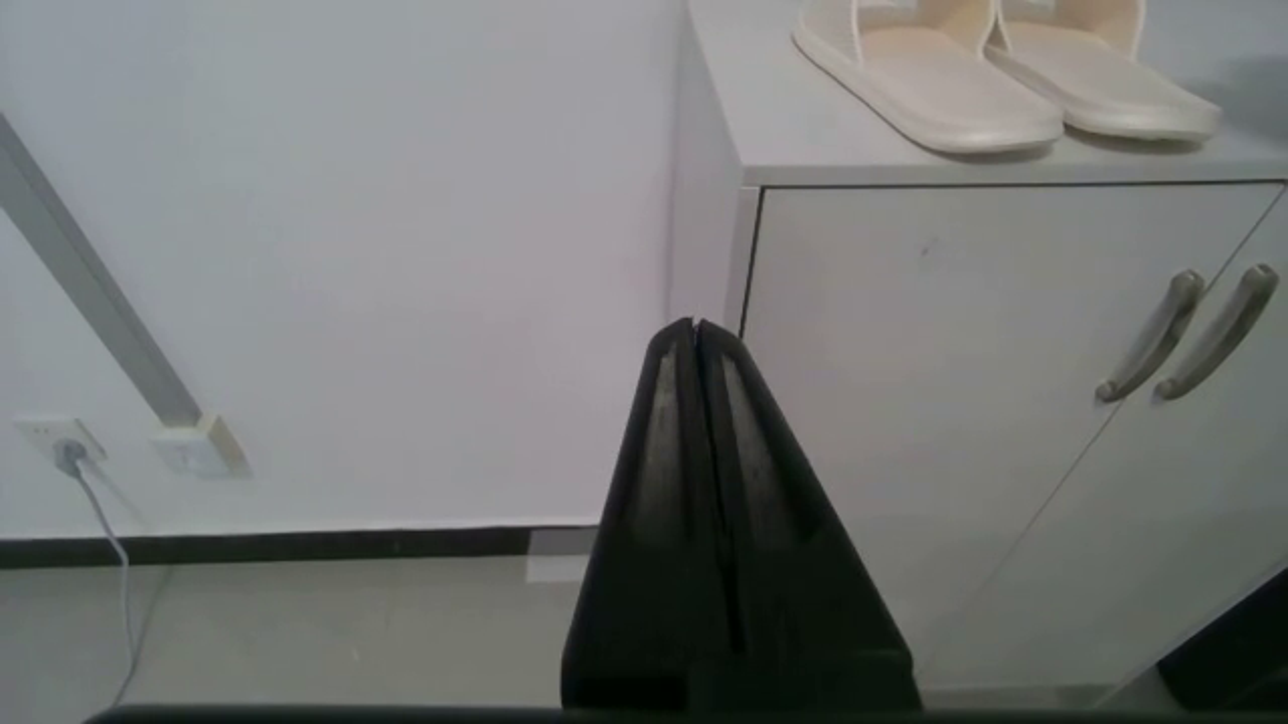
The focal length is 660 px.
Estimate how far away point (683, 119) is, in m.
0.441
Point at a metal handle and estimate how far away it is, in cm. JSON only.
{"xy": [1174, 314], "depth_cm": 30.5}
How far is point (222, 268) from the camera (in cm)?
55.0
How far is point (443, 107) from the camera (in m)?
0.478
